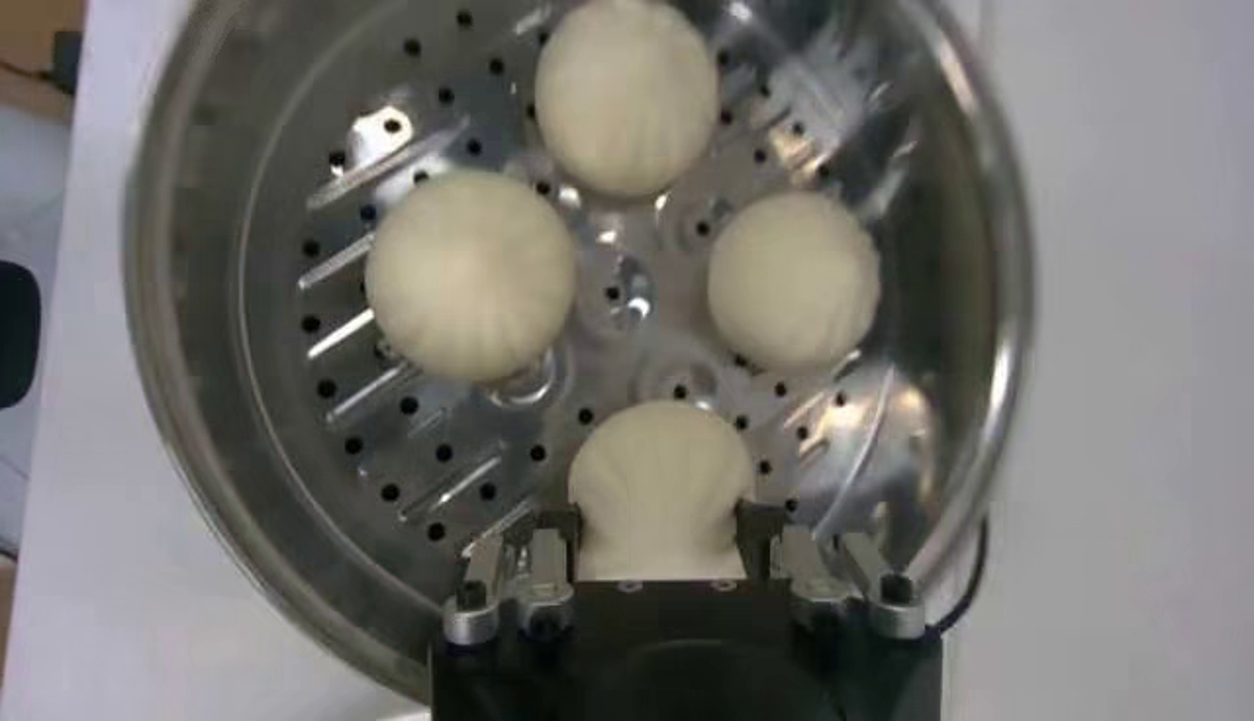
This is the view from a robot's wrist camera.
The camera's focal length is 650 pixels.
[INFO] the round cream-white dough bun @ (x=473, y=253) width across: 7.1 centimetres
